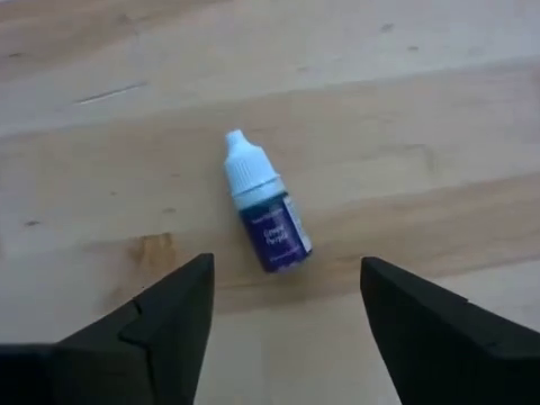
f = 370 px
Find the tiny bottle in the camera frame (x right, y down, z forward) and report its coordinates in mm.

(3, -1, 118)

